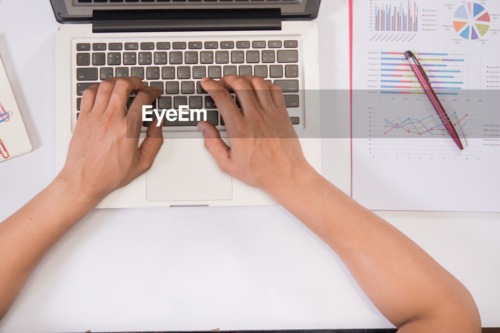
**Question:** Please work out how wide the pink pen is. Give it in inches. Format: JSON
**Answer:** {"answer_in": 0.4}

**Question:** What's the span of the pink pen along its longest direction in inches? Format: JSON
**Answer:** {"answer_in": 5.5}

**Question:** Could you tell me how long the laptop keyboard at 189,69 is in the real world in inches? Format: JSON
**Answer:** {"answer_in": 10.4}

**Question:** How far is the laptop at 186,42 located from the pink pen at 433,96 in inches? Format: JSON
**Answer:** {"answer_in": 12.3}

